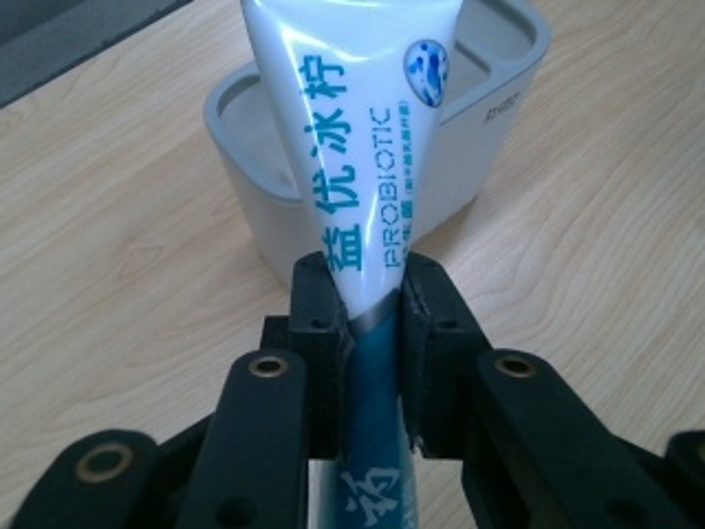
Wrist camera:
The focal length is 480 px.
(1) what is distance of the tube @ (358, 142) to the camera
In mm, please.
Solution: Approximately 87 mm
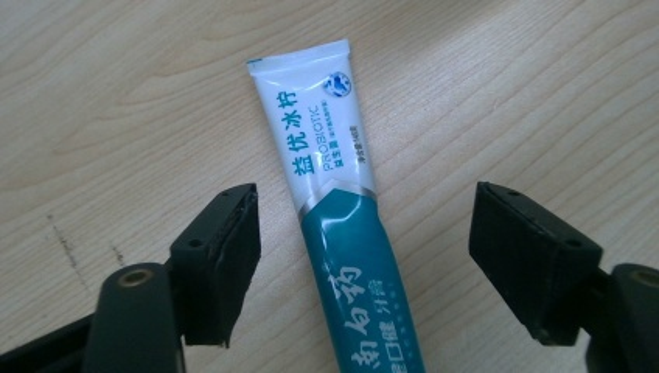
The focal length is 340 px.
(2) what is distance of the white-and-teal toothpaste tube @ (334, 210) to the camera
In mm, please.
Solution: Approximately 131 mm
